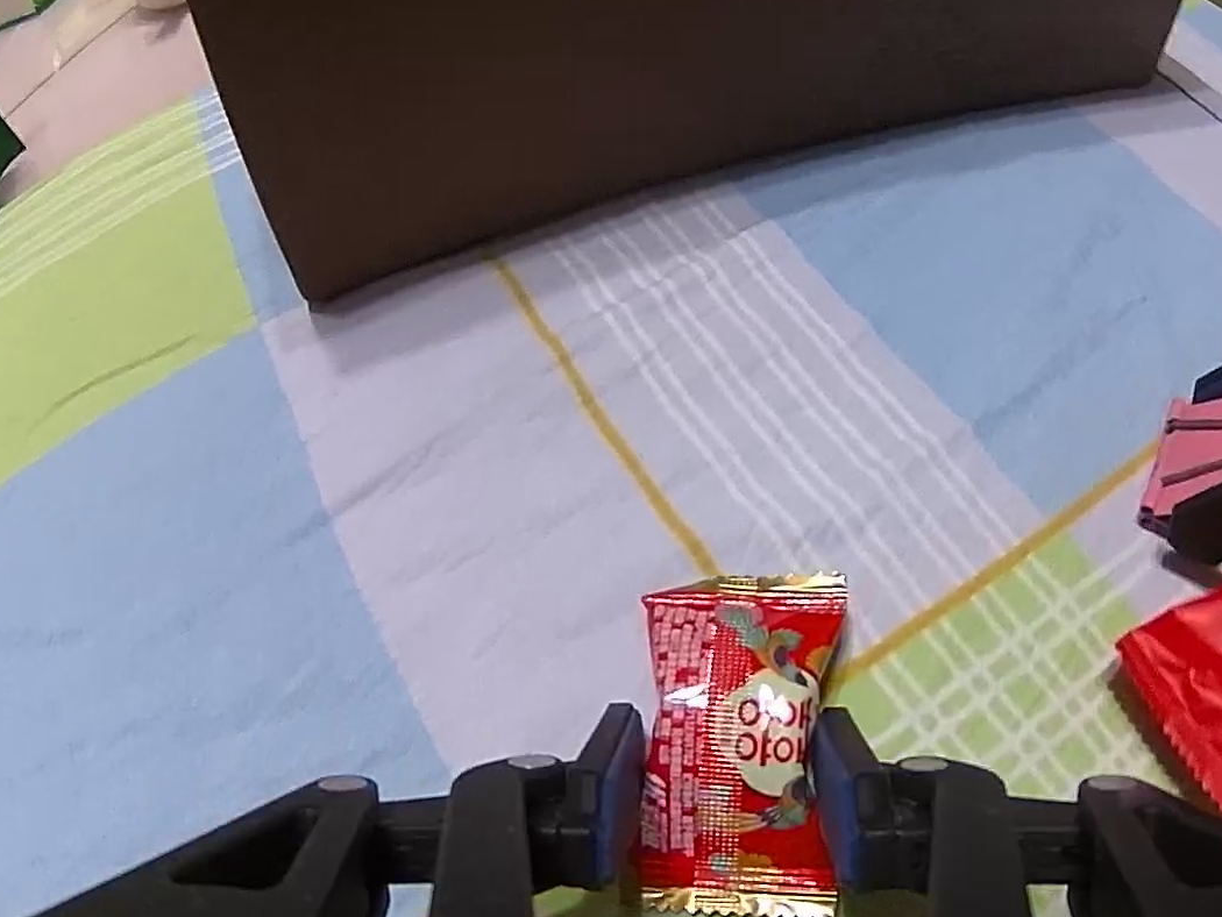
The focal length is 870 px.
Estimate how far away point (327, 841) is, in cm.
8.0
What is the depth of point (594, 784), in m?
0.11
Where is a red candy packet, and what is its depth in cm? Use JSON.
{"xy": [732, 837], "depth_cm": 14.5}
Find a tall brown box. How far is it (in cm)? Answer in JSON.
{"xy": [480, 6], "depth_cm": 17.2}
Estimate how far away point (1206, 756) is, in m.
0.15
